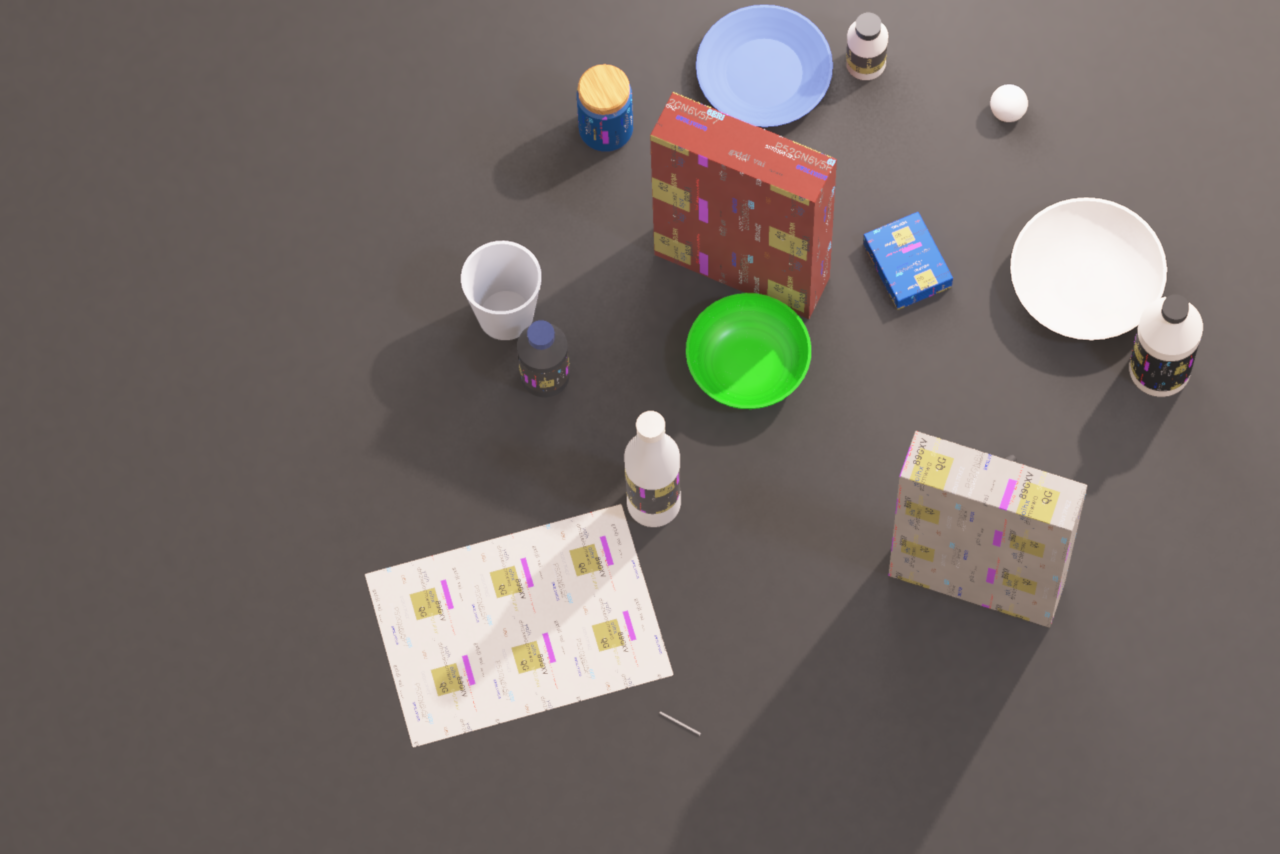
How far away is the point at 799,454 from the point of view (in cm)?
457.1

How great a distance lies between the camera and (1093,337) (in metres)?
4.574

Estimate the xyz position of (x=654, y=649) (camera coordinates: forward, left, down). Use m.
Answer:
(4.486, -0.016, 0.246)

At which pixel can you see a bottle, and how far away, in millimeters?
[652, 473], 4403 millimeters

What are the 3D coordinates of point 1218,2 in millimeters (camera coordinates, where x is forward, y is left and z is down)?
(4776, -681, -500)

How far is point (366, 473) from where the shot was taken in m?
4.572

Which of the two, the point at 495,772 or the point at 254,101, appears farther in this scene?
the point at 254,101

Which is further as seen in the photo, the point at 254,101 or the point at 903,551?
the point at 254,101

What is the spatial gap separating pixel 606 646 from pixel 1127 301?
0.721 metres

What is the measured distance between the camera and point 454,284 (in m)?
4.658

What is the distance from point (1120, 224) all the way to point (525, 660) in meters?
0.851

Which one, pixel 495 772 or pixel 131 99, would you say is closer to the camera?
pixel 495 772

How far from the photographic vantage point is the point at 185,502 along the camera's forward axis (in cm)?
456.2

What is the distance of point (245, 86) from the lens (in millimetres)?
4758

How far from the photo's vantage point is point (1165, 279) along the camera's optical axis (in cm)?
459.9

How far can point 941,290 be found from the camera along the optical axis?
4.639 metres

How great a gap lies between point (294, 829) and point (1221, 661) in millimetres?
1034

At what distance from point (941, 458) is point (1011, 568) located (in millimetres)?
191
